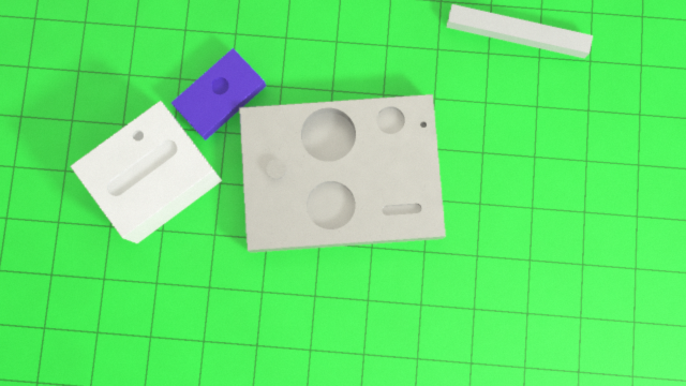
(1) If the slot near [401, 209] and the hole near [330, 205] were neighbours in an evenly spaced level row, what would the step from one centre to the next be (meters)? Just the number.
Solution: 0.059
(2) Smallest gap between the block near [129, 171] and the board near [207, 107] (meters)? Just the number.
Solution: 0.006
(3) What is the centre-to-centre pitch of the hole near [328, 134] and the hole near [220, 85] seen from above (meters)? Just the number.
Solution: 0.104
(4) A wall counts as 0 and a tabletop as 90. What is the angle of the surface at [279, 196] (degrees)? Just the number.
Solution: 90
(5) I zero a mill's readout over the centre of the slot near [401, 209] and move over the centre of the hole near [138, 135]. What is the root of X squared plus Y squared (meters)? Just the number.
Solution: 0.223
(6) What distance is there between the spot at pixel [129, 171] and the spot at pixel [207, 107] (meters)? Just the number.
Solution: 0.088
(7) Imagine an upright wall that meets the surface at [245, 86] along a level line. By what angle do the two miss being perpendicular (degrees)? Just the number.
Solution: 1
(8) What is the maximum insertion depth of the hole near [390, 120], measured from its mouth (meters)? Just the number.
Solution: 0.006
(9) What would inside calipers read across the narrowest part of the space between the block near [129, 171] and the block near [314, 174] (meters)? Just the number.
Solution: 0.021
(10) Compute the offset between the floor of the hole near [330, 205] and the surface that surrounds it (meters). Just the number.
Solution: 0.008
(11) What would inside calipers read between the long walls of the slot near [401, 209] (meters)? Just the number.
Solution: 0.008
